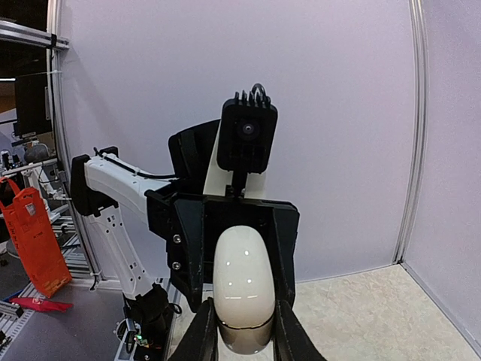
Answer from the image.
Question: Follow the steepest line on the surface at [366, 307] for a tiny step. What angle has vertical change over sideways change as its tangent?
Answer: 0°

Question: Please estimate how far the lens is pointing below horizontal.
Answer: 18°

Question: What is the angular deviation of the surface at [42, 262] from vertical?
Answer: 1°

